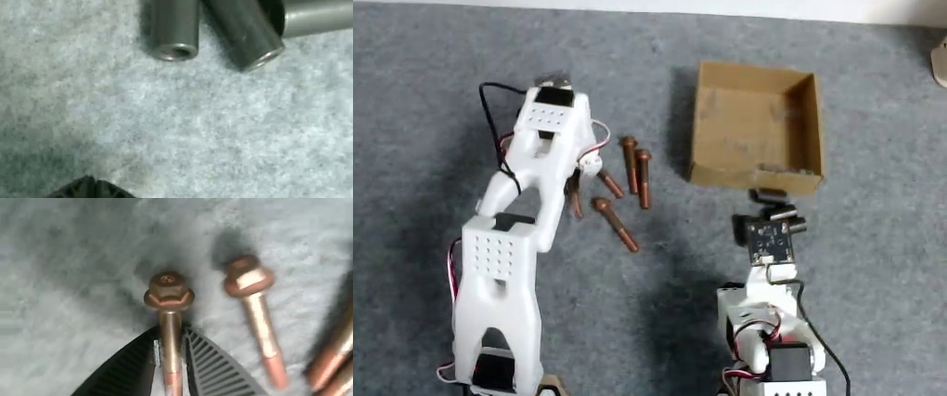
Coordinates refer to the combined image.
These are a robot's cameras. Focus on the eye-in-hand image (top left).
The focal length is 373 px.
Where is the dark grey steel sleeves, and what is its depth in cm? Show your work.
Pixel: (174, 7)
Opposite edges: (149, 9), (199, 9)
Span in the image = 199 - 149 = 50 px
Actual span ~ 1.8 cm
Distance from the camera = focal length * actual span / span in the image = 373 * 1.8 / 50 = 13.4 cm
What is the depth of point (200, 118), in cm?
13.8
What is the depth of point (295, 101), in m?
0.140
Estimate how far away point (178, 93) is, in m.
0.140
